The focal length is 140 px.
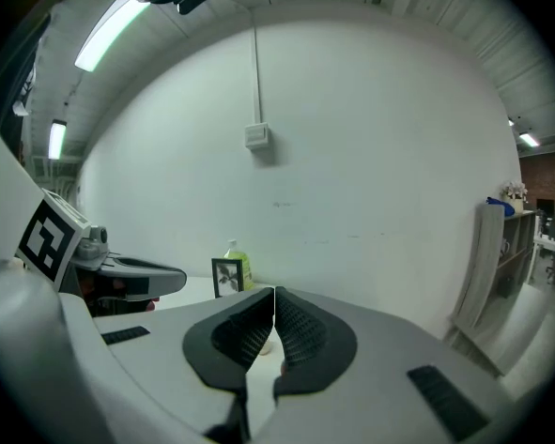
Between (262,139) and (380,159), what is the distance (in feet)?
1.446

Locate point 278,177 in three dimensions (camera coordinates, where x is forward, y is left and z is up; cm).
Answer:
(51.5, -0.4, 16.5)

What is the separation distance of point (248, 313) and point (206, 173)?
2.114ft

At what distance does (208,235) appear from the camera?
611mm

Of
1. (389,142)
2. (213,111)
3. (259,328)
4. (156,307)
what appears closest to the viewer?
(259,328)

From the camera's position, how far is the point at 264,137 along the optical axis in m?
0.463

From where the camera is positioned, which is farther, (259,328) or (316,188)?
(316,188)

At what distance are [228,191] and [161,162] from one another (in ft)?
1.668

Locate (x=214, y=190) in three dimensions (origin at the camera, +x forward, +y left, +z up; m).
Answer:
(0.576, 0.273, 0.138)

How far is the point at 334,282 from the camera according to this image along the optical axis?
514 millimetres

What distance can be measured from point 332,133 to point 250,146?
313 mm

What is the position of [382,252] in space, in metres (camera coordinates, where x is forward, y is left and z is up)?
(0.465, -0.398, -0.116)

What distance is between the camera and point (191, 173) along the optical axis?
23.34 inches

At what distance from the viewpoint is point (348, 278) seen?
0.501 m

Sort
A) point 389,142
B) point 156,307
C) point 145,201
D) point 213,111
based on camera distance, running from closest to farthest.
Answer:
point 156,307, point 389,142, point 213,111, point 145,201

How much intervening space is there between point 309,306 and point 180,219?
0.759 metres

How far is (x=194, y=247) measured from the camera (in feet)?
2.091

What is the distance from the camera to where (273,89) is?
1.524 ft

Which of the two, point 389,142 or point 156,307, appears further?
point 389,142

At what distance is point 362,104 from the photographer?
1.331 ft

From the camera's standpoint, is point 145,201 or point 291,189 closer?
point 291,189

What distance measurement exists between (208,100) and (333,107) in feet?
1.954

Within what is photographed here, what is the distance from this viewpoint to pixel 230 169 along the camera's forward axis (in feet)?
1.802
